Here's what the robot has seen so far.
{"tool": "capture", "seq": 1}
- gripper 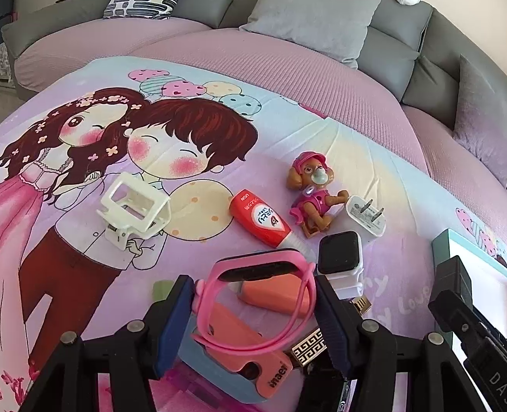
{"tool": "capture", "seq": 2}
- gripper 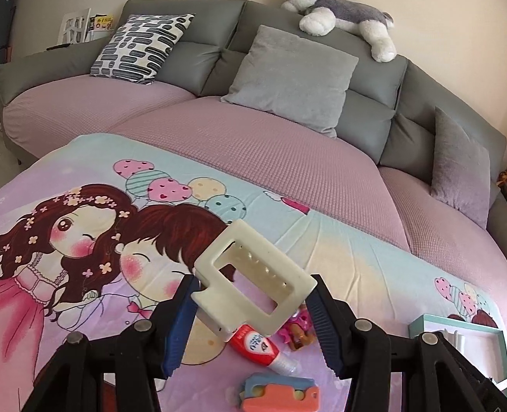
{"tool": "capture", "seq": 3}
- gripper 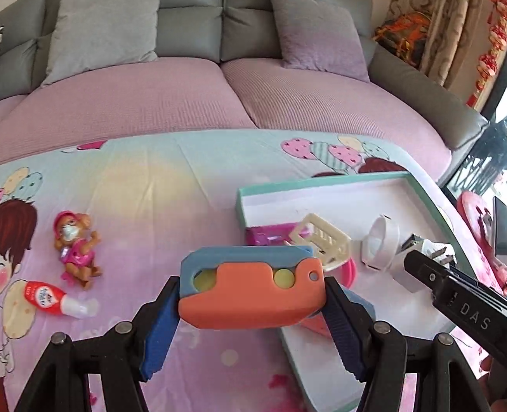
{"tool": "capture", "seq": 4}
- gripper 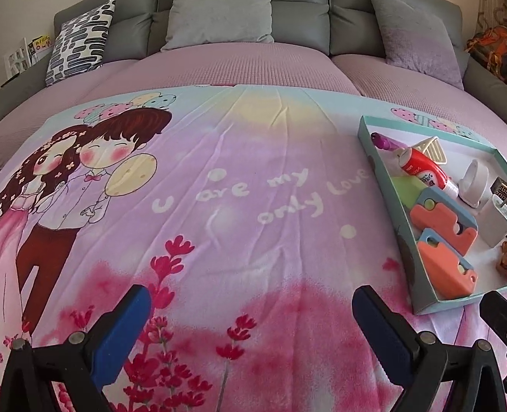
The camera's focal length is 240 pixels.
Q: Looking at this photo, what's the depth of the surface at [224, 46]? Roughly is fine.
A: I'd say 25 in.
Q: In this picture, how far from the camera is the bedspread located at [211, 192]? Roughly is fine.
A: Somewhere near 9 in.
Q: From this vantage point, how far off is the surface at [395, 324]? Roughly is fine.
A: Depth: 3 in.
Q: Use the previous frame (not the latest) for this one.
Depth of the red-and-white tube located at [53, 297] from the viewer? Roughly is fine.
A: The red-and-white tube located at [53, 297] sits about 6 in away.
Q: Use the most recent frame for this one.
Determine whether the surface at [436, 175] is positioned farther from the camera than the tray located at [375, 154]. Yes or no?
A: no
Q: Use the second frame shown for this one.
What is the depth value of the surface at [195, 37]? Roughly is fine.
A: Looks like 34 in.
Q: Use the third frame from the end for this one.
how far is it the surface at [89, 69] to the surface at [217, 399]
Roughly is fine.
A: Straight line: 54 in.
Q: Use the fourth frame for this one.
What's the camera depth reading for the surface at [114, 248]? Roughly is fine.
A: Around 7 in.
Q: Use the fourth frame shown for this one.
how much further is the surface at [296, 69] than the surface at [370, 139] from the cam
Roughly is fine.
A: Around 10 in deeper.
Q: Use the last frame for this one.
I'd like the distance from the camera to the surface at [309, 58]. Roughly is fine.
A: The depth is 23 in.
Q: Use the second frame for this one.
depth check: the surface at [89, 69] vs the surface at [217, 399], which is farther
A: The surface at [89, 69] is further away.
